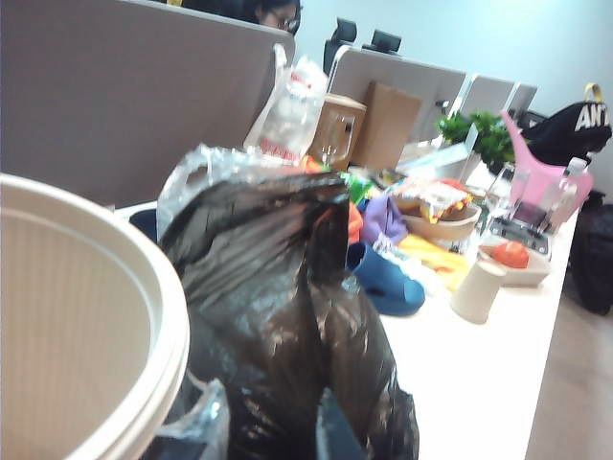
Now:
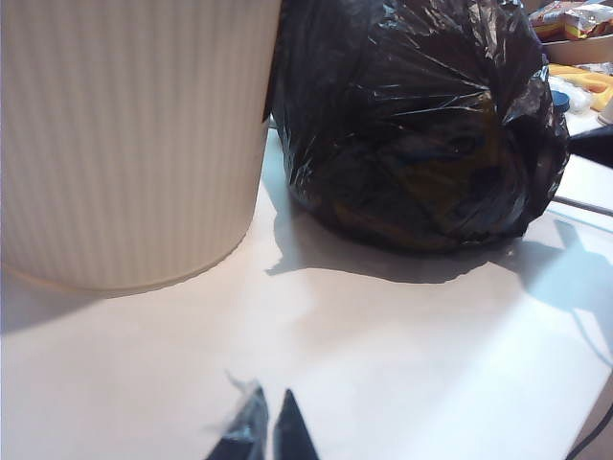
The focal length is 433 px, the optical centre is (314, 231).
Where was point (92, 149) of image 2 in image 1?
out of view
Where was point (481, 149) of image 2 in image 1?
out of view
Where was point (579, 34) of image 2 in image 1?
[431, 218]
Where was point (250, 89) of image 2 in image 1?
out of view
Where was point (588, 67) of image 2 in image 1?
[441, 243]
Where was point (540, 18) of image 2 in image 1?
[400, 195]
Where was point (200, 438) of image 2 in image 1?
out of view
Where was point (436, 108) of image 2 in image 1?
out of view
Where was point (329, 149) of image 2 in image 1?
out of view
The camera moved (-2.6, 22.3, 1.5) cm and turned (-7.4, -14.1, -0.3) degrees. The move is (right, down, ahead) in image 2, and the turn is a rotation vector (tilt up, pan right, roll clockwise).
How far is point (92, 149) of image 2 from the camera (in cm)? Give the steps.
Same point in image 1: out of view, so can't triangulate
Estimated depth ≈ 20.7 cm
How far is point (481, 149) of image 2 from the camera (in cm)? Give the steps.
Same point in image 1: out of view, so can't triangulate
Estimated depth ≈ 27.8 cm
